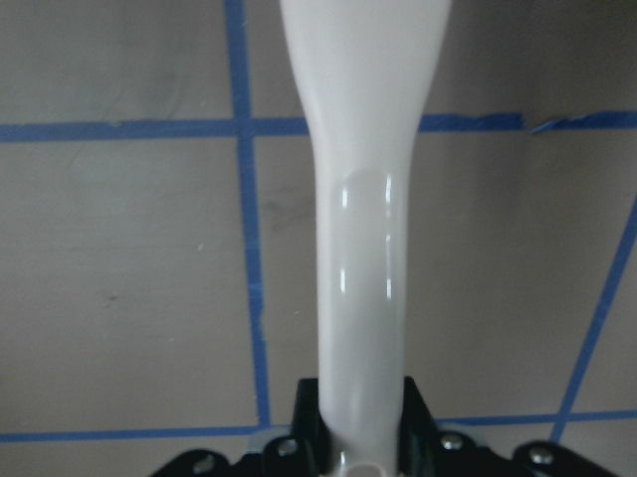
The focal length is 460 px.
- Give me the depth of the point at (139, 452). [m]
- 0.372 meters
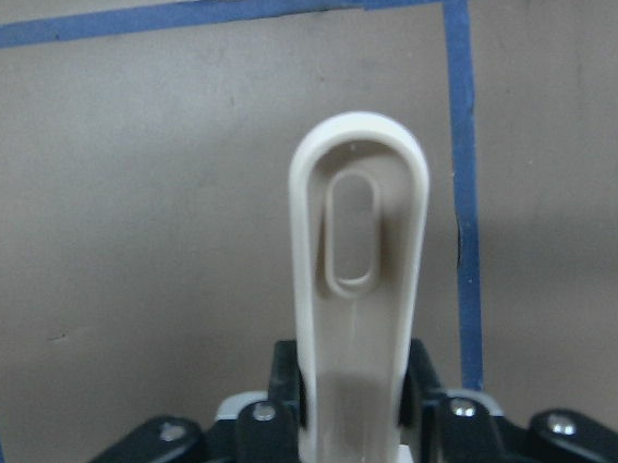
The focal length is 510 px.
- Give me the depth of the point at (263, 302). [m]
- 0.235 meters
